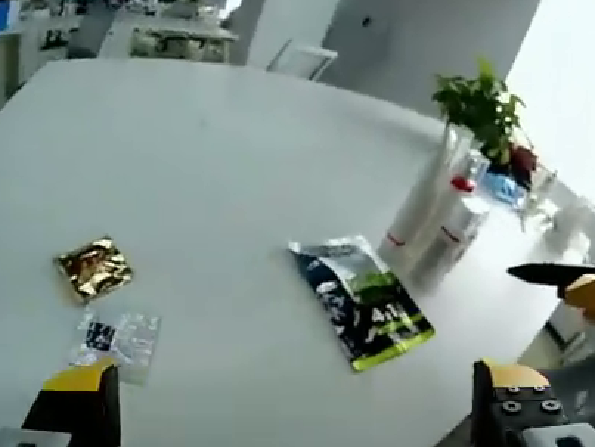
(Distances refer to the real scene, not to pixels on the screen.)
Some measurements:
line length the point at x=529, y=108 to the point at x=220, y=325: 103 inches
line length the point at x=548, y=151 to the point at x=238, y=393: 101 inches
line length the point at x=356, y=438 to the point at x=68, y=226: 13 inches
viewer distance to the point at x=529, y=108: 71 inches
sensor-to-point at x=238, y=393 distance: 8 inches
the point at x=548, y=151 z distance from camera: 69 inches
